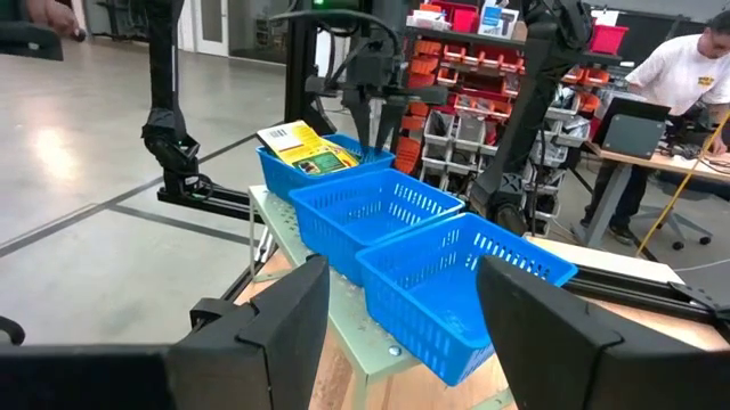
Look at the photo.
Estimate depth: the surface at (421, 41). Give it in m.

Approx. 2.24 m

Estimate depth: the surface at (467, 146). Give it in m.

Approx. 2.21 m

Estimate depth: the surface at (719, 210). Give it in m.

Approx. 3.40 m

Estimate depth: the surface at (110, 188). Give it in m.

Approx. 2.38 m

